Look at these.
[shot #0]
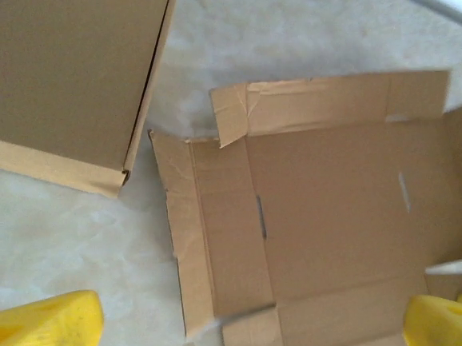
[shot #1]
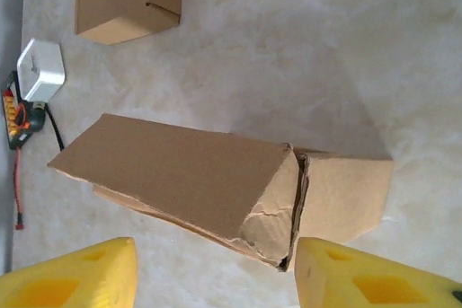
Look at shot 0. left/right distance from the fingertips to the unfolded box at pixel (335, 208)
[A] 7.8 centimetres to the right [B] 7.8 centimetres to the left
A
